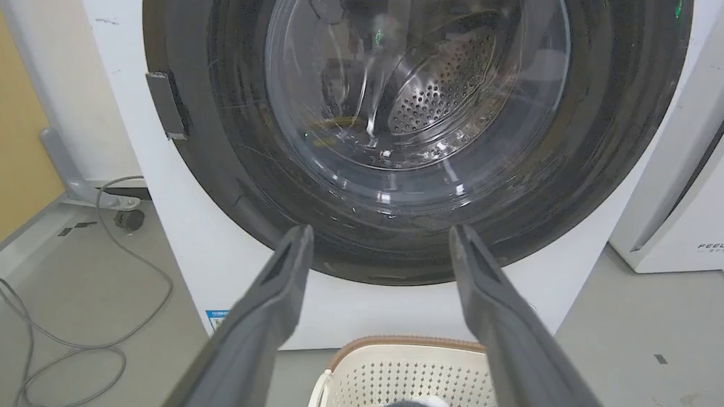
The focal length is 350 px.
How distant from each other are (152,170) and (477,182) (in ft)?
1.255

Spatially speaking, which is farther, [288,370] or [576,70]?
[288,370]

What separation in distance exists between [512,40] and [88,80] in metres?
0.973

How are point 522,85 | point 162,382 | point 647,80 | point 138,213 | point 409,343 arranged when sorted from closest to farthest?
point 647,80
point 522,85
point 409,343
point 162,382
point 138,213

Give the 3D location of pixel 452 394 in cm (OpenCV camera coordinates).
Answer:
(13.4, 28.8, 50.3)

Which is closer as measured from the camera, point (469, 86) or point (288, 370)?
point (469, 86)

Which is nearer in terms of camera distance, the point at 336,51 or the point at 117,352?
the point at 336,51

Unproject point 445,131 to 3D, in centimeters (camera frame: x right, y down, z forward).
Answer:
(10.3, -9.0, 43.2)

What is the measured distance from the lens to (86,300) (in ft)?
2.480

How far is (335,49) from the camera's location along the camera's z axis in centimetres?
37.3

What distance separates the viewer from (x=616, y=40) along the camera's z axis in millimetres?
302

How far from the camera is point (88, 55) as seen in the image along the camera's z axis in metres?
0.835

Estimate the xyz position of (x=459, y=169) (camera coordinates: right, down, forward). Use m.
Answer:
(0.123, -0.043, 0.440)

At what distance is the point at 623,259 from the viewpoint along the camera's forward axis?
82.2 cm

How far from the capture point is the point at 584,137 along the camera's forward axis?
351 mm

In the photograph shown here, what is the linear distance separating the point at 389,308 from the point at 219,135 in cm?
35.1

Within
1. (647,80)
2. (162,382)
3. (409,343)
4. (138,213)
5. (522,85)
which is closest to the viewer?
(647,80)

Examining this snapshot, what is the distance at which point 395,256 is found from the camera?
43.5 cm

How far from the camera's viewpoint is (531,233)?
41.1 cm

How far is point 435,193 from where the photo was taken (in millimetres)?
443

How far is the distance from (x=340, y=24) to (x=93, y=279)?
82.1cm

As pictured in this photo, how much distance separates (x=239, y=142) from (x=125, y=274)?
0.657 m

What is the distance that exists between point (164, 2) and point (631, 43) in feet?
1.331
